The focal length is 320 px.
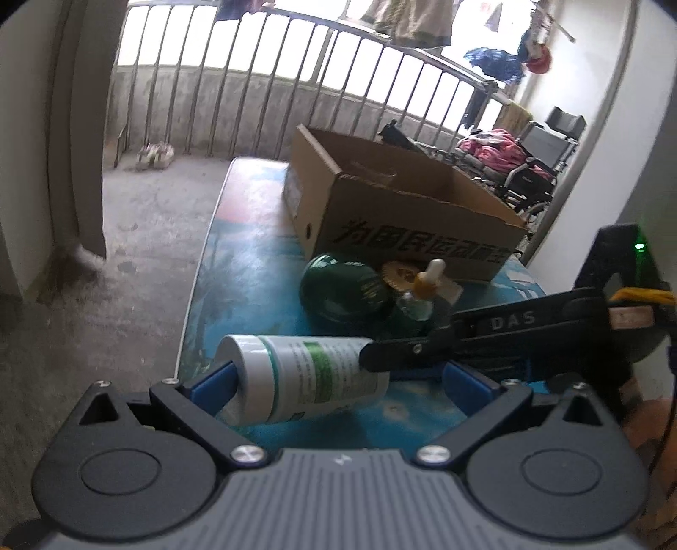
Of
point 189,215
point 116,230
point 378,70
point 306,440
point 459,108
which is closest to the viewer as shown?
point 306,440

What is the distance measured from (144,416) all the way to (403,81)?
224.9cm

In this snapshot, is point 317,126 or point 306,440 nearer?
point 306,440

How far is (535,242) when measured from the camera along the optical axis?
149.7 cm

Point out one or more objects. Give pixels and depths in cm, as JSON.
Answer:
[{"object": "bottle", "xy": [296, 377], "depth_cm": 15.2}, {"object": "open cardboard box", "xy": [406, 203], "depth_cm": 32.7}, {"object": "dark green jar", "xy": [345, 292], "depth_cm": 26.6}, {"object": "blue table", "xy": [254, 262], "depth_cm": 34.1}]

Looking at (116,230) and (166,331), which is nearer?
(166,331)

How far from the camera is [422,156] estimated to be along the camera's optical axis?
0.54 metres

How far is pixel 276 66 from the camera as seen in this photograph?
1.56 meters

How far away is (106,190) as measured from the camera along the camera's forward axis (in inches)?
47.34

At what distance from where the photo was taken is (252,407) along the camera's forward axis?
0.14 meters

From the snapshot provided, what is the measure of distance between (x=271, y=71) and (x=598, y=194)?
6.320 feet

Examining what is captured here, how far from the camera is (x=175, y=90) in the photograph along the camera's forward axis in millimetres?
1503

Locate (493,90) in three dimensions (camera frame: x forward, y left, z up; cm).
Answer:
(176.6, -110.9, 145.8)

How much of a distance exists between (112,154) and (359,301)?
1.95 m

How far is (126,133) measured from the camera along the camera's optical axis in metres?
1.53

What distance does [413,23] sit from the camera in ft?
3.58

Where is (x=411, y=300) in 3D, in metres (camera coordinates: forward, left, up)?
(0.266, -0.060, -0.009)

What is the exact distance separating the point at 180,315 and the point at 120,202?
2.640 ft
